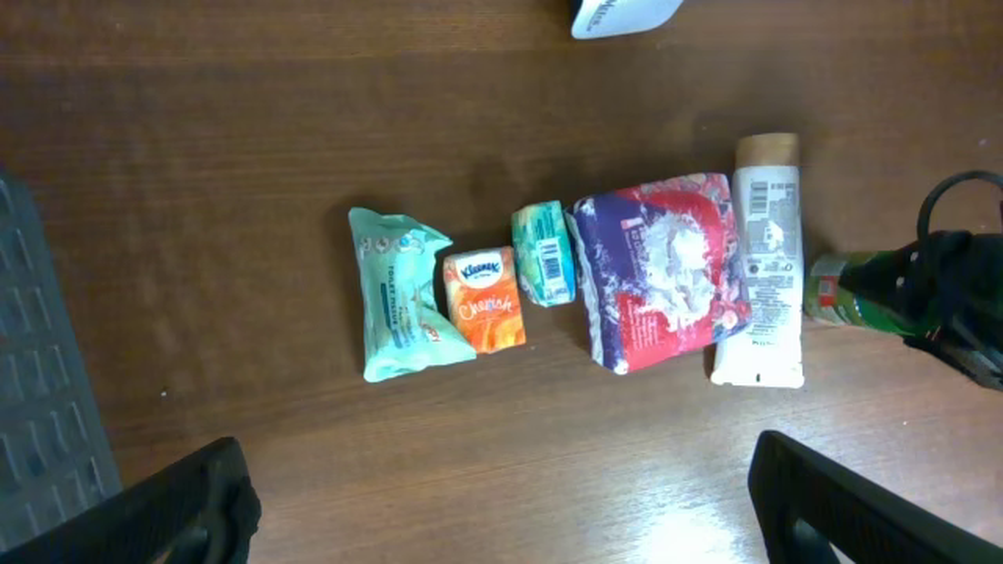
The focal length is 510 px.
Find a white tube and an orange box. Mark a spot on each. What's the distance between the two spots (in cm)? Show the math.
White tube: pixel (757, 361), depth ~ 43.5 cm
Orange box: pixel (478, 273), depth ~ 38.3 cm
Offset in the image plane ~ 24.8 cm
Depth offset = 43.5 - 38.3 = 5.2 cm
Total distance = sqrt(offset in the image plane**2 + depth offset**2) = sqrt(24.8**2 + 5.2**2) = 25.3 cm
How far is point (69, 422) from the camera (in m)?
0.316
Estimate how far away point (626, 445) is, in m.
0.438
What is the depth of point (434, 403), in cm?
40.4
